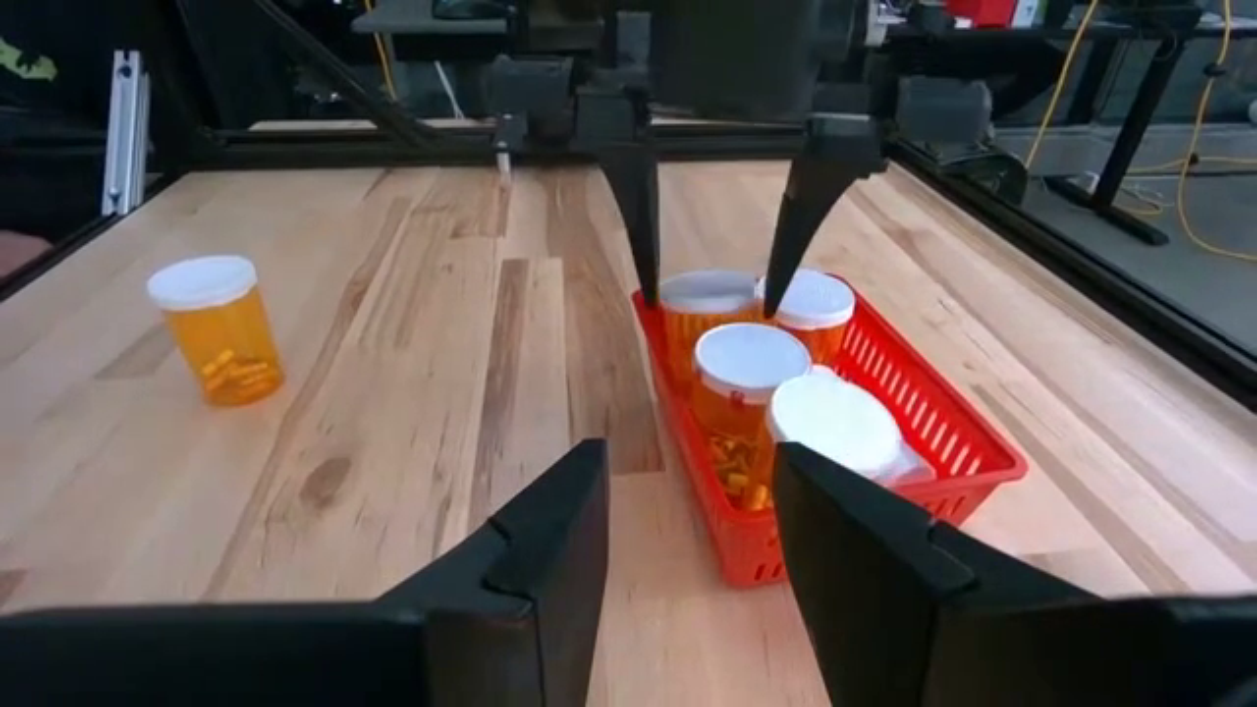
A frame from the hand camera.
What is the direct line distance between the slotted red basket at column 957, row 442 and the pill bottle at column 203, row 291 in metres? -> 0.336 m.
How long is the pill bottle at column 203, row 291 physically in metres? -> 0.075 m.
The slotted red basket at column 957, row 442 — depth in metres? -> 0.244 m.
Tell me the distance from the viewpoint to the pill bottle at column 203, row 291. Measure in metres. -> 0.295 m.
